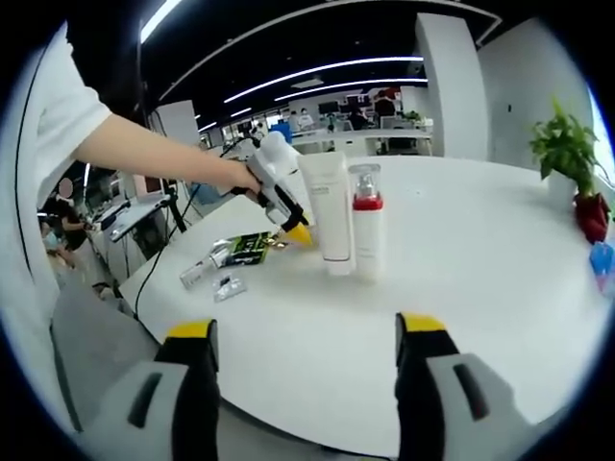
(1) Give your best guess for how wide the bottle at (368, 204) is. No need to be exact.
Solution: 4 cm.
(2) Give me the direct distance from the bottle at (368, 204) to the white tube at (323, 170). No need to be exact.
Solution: 7 cm.
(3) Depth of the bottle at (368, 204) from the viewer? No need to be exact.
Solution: 23 cm.
